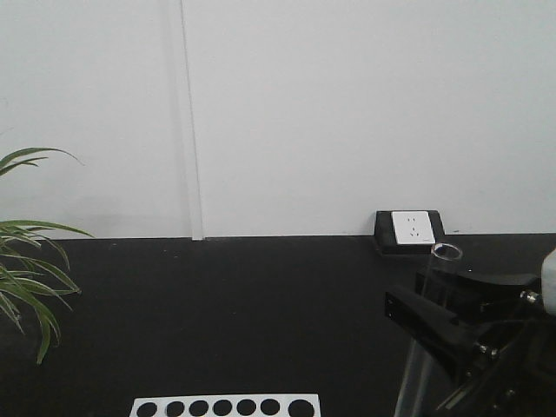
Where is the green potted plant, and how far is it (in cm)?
(30, 281), 65.5 cm
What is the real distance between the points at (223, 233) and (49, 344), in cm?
44.4
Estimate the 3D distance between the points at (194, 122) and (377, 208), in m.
0.467
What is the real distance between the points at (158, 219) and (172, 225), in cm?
3.6
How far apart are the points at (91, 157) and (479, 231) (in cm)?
94.6
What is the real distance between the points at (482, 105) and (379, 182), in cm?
27.4
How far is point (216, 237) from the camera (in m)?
1.045
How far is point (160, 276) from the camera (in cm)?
89.9
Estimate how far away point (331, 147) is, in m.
0.961
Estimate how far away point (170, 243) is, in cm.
101.9
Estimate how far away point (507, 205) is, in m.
1.030
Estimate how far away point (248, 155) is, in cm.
96.9
